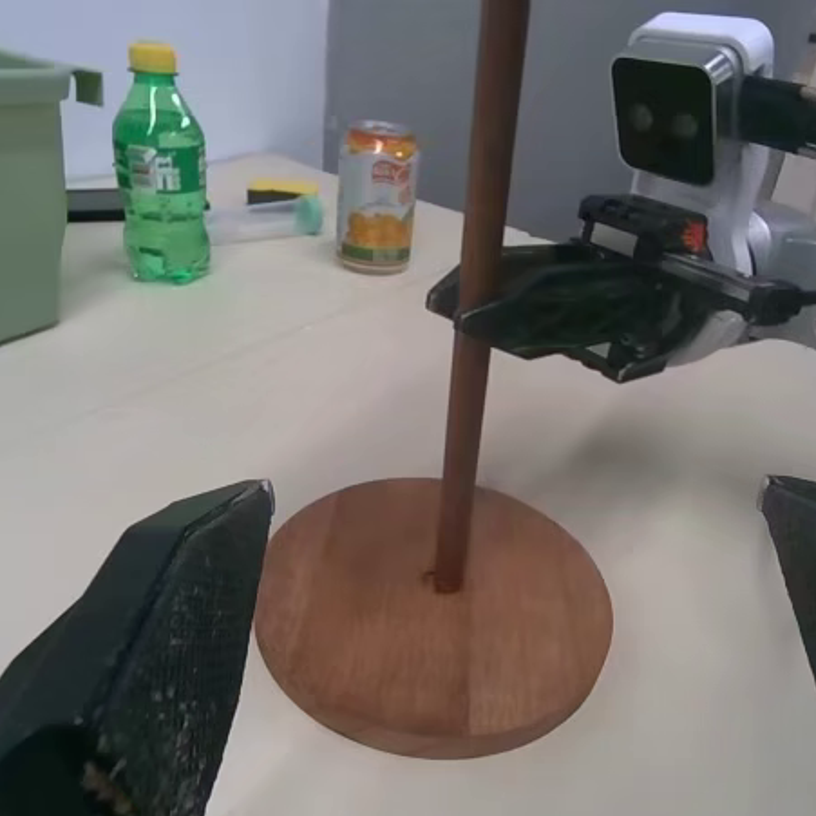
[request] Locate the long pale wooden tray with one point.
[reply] The camera can't see the long pale wooden tray from here.
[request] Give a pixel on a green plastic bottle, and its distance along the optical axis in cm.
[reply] column 160, row 170, 47 cm
